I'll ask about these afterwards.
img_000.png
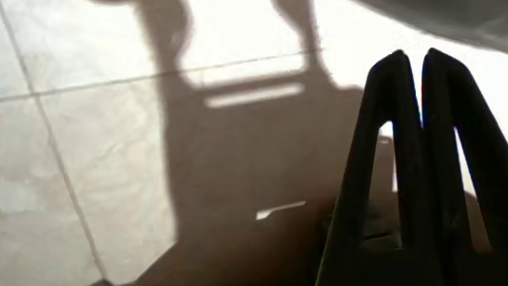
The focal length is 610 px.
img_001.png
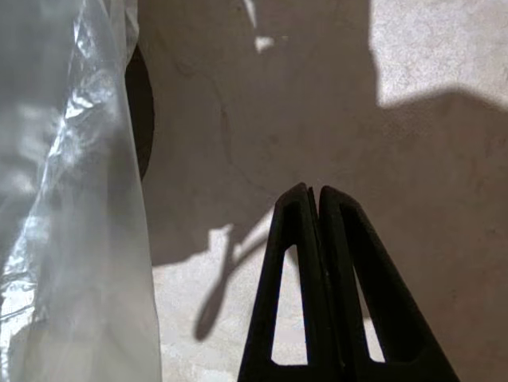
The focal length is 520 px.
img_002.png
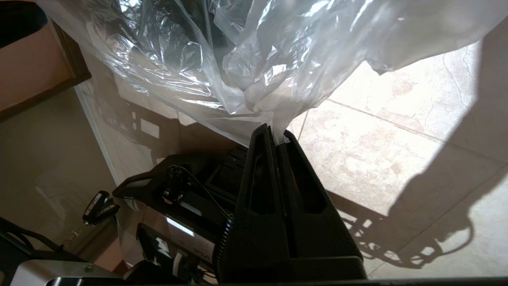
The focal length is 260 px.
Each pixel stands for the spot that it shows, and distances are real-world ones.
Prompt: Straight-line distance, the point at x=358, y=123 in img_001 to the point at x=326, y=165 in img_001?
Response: I get 3.2 centimetres.

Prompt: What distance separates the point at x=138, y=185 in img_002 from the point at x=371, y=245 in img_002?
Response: About 54.6 centimetres apart.

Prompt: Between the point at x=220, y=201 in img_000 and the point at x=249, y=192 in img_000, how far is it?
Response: Roughly 2.7 centimetres in a straight line.

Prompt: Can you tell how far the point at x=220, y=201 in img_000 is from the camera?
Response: 54.7 centimetres.

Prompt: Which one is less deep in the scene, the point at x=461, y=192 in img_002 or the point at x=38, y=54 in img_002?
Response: The point at x=461, y=192 in img_002.

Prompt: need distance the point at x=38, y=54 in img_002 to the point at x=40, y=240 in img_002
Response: Roughly 44.1 centimetres.

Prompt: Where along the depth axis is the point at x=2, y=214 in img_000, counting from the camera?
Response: Depth: 52.2 centimetres.

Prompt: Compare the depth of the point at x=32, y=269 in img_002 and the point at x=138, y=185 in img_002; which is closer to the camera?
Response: The point at x=32, y=269 in img_002 is the nearer one.

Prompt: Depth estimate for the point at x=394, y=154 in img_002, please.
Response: Its depth is about 45.1 centimetres.

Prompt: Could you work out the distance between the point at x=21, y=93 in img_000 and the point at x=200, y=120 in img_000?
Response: Just about 12.7 centimetres.

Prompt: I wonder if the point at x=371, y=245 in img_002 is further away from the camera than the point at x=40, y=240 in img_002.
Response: yes

